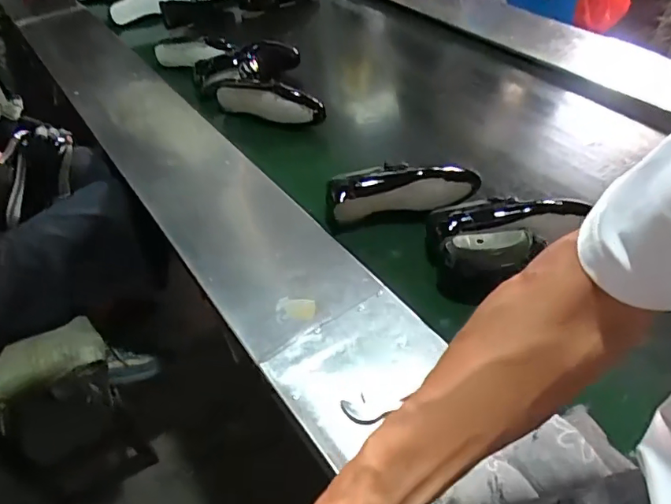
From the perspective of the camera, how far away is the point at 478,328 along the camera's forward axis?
35.7 cm

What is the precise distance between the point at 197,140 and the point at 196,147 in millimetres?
23

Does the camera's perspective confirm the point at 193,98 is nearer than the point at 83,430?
No

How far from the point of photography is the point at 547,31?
56.13 inches

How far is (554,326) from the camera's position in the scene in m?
0.338

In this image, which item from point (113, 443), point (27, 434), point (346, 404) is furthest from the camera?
point (113, 443)

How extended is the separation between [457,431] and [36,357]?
94.0cm

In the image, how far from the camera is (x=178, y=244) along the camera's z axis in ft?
2.960

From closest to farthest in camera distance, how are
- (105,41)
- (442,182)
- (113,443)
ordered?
(442,182) < (113,443) < (105,41)

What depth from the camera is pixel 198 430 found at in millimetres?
1356

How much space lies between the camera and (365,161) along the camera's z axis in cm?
131.4

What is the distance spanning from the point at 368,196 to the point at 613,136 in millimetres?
544

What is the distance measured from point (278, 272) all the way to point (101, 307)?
0.508 m

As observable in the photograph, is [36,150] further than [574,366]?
Yes

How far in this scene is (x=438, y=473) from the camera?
0.320 metres

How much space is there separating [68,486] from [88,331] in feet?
1.494

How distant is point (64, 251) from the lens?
3.351 feet

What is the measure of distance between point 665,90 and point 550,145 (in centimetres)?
53.4

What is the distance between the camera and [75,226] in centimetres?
101.0

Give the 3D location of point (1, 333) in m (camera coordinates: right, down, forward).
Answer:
(-0.647, 0.158, 1.011)

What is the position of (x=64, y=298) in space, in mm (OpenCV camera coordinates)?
(-556, 96, 1074)

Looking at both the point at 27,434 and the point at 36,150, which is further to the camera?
the point at 27,434

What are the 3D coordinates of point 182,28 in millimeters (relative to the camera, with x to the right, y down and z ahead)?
(-477, -695, 1624)
